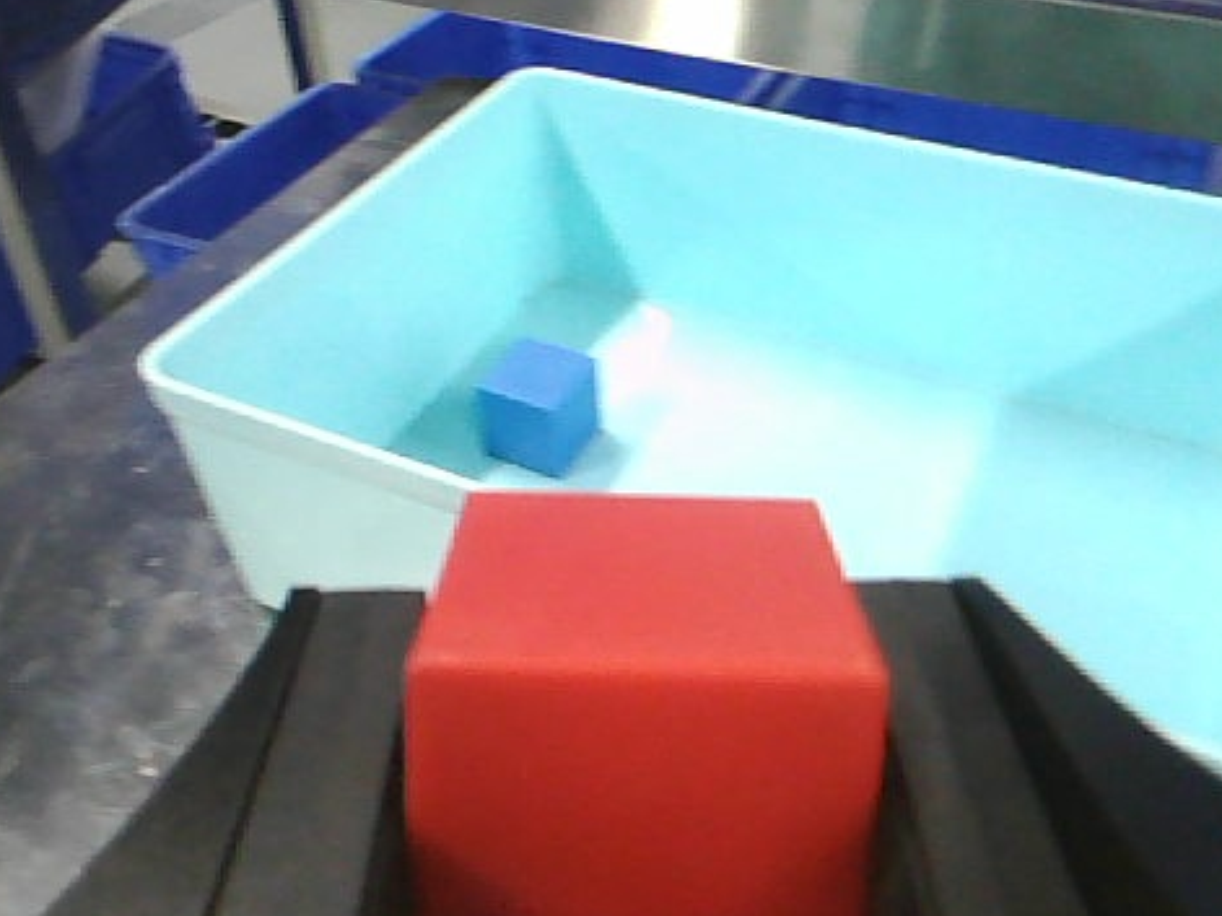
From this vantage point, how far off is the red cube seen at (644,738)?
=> 8.9 cm
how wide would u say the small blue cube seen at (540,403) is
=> 5.1 cm
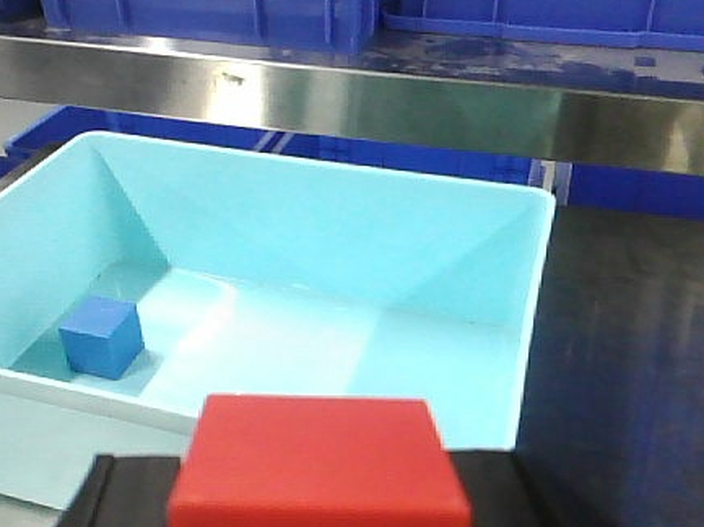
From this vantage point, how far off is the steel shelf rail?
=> 66.6 cm
